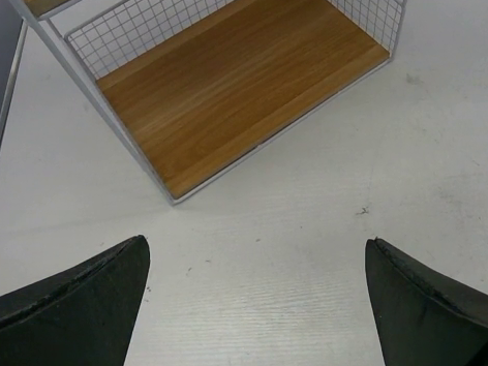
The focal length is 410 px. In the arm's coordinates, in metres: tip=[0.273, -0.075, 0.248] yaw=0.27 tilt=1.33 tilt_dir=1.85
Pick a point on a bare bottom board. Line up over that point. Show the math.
Bare bottom board: pixel (204, 97)
Going straight down, the gripper lands at: (287, 329)
Error right in the image ≈ -0.091 m
Error up in the image ≈ 0.245 m
Image right, in the arm's axes = (cos(yaw), sin(yaw)) = (cos(0.27), sin(0.27)) = (0.964, 0.267)
Image up, in the arm's axes = (-sin(yaw), cos(yaw)) = (-0.267, 0.964)
Move = error right · image right + error up · image up = -0.091 · (0.964, 0.267) + 0.245 · (-0.267, 0.964) = (-0.153, 0.212) m
Target = tip + move = (0.273, -0.075) + (-0.153, 0.212) = (0.120, 0.137) m
Distance to move = √((-0.153)² + 0.212²) = 0.261 m
Lined up already (within 0.02 m)? 0.261 ≥ 0.02, so no
